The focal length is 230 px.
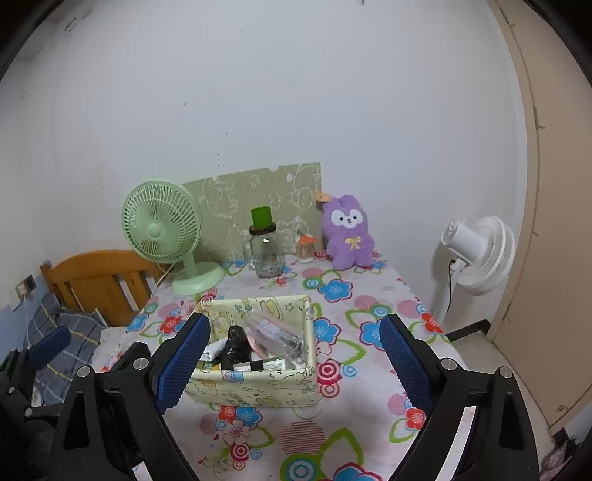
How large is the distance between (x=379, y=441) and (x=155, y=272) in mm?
810

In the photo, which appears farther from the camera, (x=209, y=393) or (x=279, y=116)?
(x=279, y=116)

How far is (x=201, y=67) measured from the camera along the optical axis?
479 mm

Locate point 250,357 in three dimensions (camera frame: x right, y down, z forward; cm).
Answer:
(-7.0, 16.6, 33.5)

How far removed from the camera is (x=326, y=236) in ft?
2.129

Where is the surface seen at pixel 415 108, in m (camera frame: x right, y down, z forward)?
(0.403, -0.480, 0.565)

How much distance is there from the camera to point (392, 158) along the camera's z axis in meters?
0.640

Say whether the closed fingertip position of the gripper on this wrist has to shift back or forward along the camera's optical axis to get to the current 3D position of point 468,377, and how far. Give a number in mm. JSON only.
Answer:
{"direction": "back", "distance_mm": 75}

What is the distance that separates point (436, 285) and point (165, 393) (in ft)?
3.415

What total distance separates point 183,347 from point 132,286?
89.5cm

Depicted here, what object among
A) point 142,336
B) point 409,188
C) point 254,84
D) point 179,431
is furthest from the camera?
point 409,188

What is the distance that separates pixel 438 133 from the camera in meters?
0.599

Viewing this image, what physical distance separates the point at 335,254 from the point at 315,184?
0.225 m

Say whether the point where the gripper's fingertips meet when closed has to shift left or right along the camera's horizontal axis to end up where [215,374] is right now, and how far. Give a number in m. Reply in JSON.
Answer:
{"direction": "left", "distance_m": 0.094}

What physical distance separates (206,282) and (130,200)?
30.7cm

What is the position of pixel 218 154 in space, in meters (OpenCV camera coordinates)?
(-0.227, -0.296, 0.610)

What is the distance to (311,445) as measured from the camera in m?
0.215

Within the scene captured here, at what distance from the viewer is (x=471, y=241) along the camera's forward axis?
0.571 metres

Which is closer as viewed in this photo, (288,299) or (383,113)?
(288,299)

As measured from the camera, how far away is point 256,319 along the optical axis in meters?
0.371

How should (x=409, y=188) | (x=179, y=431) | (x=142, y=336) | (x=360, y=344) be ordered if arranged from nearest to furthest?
(x=179, y=431) → (x=360, y=344) → (x=142, y=336) → (x=409, y=188)

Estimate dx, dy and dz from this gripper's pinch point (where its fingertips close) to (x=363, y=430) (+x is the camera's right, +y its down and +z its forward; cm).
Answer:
(9.0, 19.7, 9.3)

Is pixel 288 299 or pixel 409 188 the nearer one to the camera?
pixel 288 299

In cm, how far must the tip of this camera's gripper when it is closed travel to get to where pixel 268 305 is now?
24.8

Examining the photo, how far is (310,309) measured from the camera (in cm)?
33.6

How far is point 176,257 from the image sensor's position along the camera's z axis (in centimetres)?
52.4

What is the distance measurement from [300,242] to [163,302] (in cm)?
42.3
